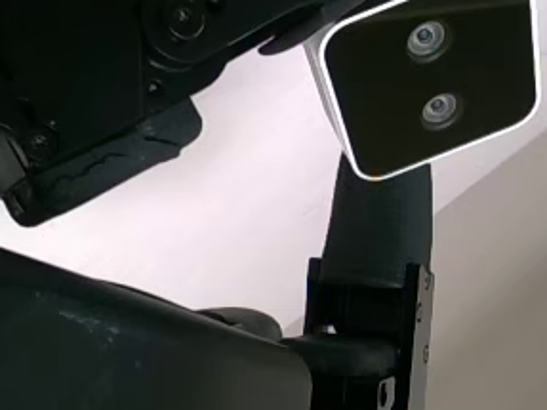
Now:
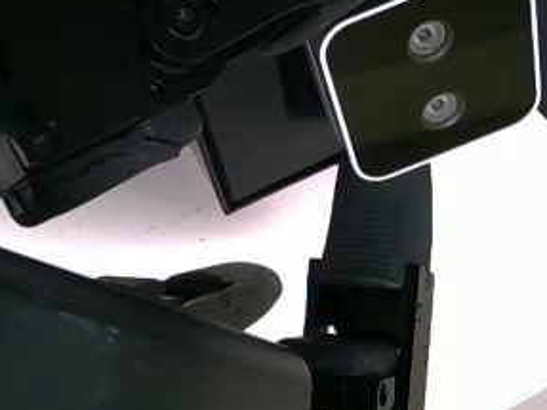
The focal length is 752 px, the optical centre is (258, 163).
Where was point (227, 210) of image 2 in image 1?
out of view
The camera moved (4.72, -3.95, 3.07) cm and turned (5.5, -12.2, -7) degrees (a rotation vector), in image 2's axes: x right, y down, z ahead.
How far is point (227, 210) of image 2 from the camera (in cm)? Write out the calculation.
Same point in image 1: out of view, so can't triangulate
Estimated depth ≈ 18.3 cm
